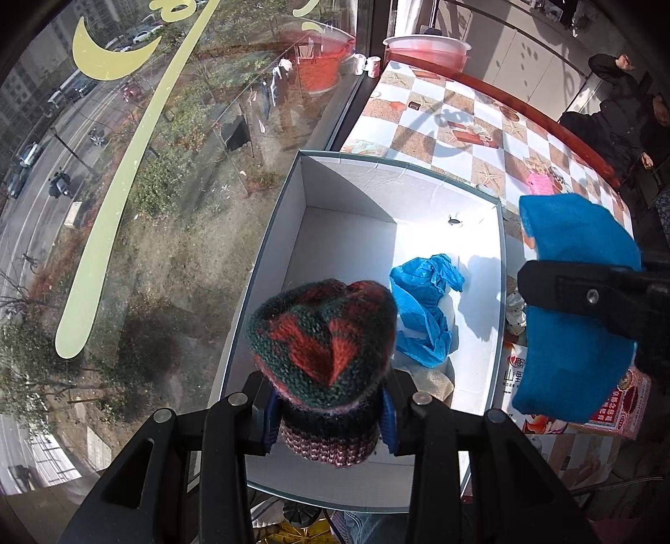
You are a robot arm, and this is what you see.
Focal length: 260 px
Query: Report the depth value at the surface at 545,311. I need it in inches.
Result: That's 3.0in.
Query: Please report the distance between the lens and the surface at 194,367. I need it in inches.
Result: 34.9in or so.
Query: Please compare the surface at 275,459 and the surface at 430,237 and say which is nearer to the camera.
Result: The closer one is the surface at 275,459.
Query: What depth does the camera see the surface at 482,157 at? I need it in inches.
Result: It's 13.1in away.
